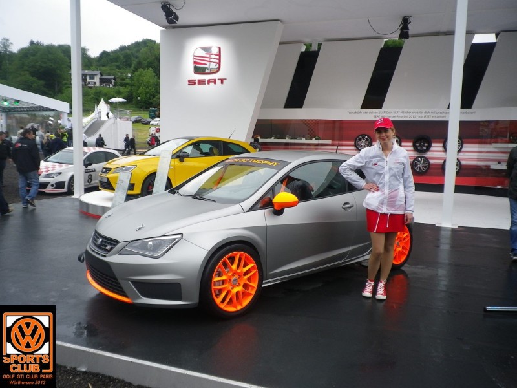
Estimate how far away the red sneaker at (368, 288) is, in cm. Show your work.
Opposite edges: (369, 280), (366, 297)
True span across the line of sight ≈ 17.8 cm
Span in the image = √((369 - 366)² + (297 - 280)²) = 17 px
Focal length ≈ 420 px
Distance from the camera = focal length × true span / span in the image = 420 × 17.8 / 17 = 439.8 cm
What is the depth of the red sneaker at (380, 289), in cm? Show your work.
Opposite edges: (380, 280), (380, 300)
True span across the line of sight ≈ 19.4 cm
Span in the image = 300 - 280 = 20 px
Distance from the camera = focal length × true span / span in the image = 420 × 19.4 / 20 = 407.4 cm
